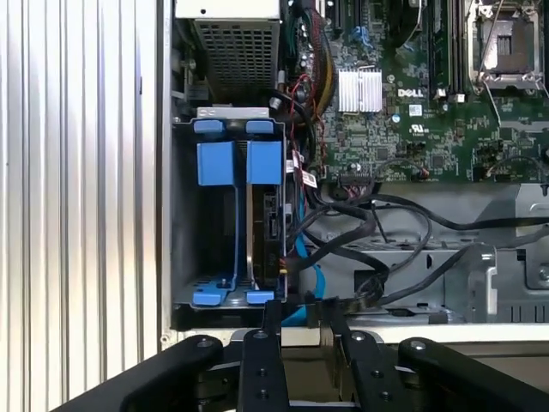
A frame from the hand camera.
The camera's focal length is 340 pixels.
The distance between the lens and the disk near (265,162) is 209 mm.
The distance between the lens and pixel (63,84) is 363 mm.
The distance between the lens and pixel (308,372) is 190 mm.
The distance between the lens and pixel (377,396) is 77 mm.
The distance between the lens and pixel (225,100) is 328 mm.
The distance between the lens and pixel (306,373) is 190 mm.
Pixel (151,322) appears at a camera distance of 359 mm.
